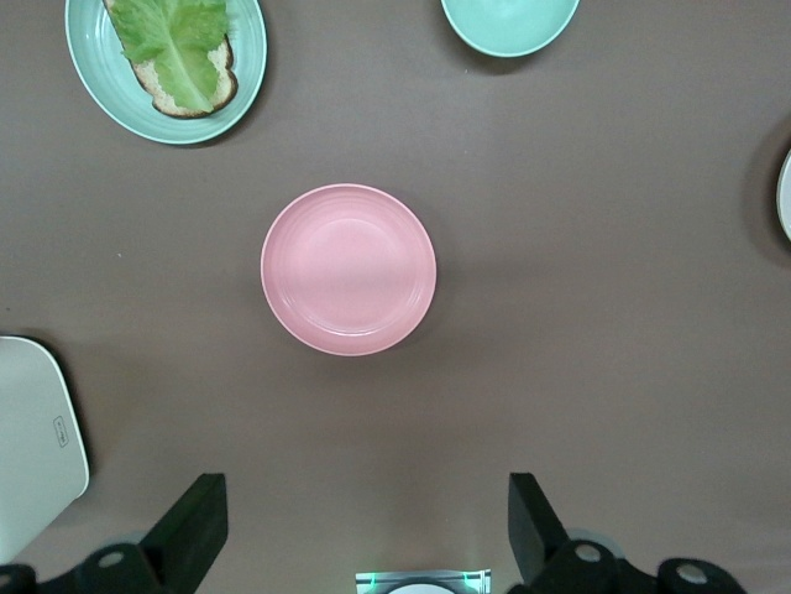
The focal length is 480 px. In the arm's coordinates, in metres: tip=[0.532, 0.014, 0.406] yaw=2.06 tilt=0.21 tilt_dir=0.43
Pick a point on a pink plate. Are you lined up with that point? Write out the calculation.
Pink plate: pixel (347, 256)
Spot straight below the gripper: (393, 253)
Offset right in the picture ≈ -0.054 m
Offset up in the picture ≈ -0.003 m
Picture right, in the arm's axes = (cos(yaw), sin(yaw)) = (cos(2.06), sin(2.06)) = (-0.470, 0.883)
Picture up, in the arm's axes = (-sin(yaw), cos(yaw)) = (-0.883, -0.470)
Move = offset right × picture right + offset up × picture up = -0.054 × (-0.470, 0.883) + (-0.003) × (-0.883, -0.470) = (0.028, -0.046) m
New position = tip + move = (0.532, 0.014) + (0.028, -0.046) = (0.560, -0.032) m
Length of the move = √(0.028² + (-0.046)²) = 0.054 m
Lined up (within 0.02 m)? 0.054 ≥ 0.02, so no
